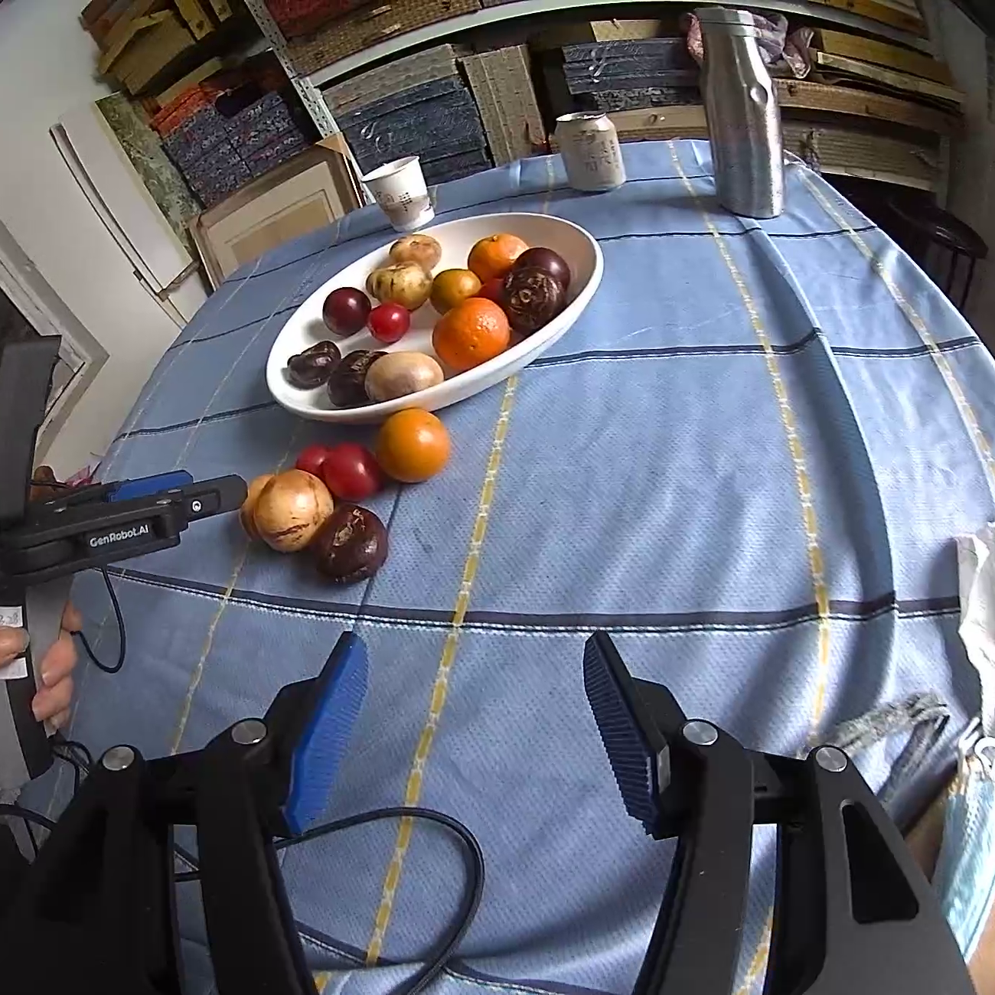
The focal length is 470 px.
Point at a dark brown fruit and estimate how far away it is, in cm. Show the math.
Position in the image: (353, 540)
Edge pixels: (326, 576), (375, 515)
Size in pixels = sqrt((375 - 326)**2 + (576 - 515)**2) = 78 px
Physical size ~ 3.9 cm
Depth = focal length * physical size / size in pixels = 470 * 3.9 / 78 = 23.5 cm
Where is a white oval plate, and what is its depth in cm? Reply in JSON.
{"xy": [570, 239], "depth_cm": 30.2}
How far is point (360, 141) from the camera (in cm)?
102.1
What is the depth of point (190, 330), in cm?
55.4
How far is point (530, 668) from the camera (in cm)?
18.4
